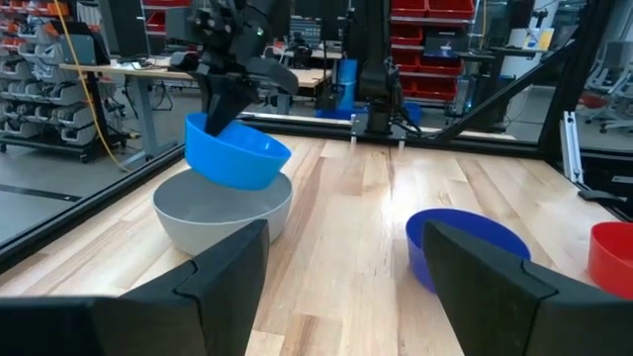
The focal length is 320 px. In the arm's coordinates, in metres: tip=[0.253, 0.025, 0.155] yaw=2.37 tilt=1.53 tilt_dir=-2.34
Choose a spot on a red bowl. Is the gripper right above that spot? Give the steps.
Red bowl: pixel (611, 233)
Going straight down, the gripper lands: below the picture
Gap right in the picture: about 0.334 m
Gap up in the picture: about 0.225 m
Picture right, in the arm's axes = (cos(yaw), sin(yaw)) = (cos(2.37), sin(2.37)) = (-0.717, 0.697)
Picture up, in the arm's axes = (-sin(yaw), cos(yaw)) = (-0.697, -0.717)
Move = gap right * picture right + gap up * picture up = 0.334 * (-0.717, 0.697) + 0.225 * (-0.697, -0.717) = (-0.396, 0.071) m
Goal = tip + move = (0.253, 0.025) + (-0.396, 0.071) = (-0.143, 0.096) m
Length of the move = sqrt((-0.396)^2 + 0.071^2) = 0.402 m
Lined up (within 0.02 m)? 0.402 >= 0.02, so no
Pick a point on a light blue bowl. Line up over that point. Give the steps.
Light blue bowl: pixel (240, 158)
Going straight down, the gripper lands: below the picture
Gap right in the picture: about -0.084 m
Gap up in the picture: about 0.198 m
Picture right, in the arm's axes = (cos(yaw), sin(yaw)) = (cos(2.37), sin(2.37)) = (-0.717, 0.697)
Picture up, in the arm's axes = (-sin(yaw), cos(yaw)) = (-0.697, -0.717)
Move = gap right * picture right + gap up * picture up = -0.084 * (-0.717, 0.697) + 0.198 * (-0.697, -0.717) = (-0.078, -0.201) m
Goal = tip + move = (0.253, 0.025) + (-0.078, -0.201) = (0.175, -0.176) m
Length of the move = sqrt((-0.078)^2 + (-0.201)^2) = 0.216 m
Lined up already (within 0.02 m)? 0.216 >= 0.02, so no
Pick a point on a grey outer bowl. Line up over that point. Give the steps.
Grey outer bowl: pixel (205, 209)
Going straight down, the gripper lands: below the picture
Gap right in the picture: about -0.154 m
Gap up in the picture: about 0.283 m
Picture right, in the arm's axes = (cos(yaw), sin(yaw)) = (cos(2.37), sin(2.37)) = (-0.717, 0.697)
Picture up, in the arm's axes = (-sin(yaw), cos(yaw)) = (-0.697, -0.717)
Move = gap right * picture right + gap up * picture up = -0.154 * (-0.717, 0.697) + 0.283 * (-0.697, -0.717) = (-0.087, -0.310) m
Goal = tip + move = (0.253, 0.025) + (-0.087, -0.310) = (0.166, -0.285) m
Length of the move = sqrt((-0.087)^2 + (-0.310)^2) = 0.322 m
Lined up already (within 0.02 m)? 0.322 >= 0.02, so no
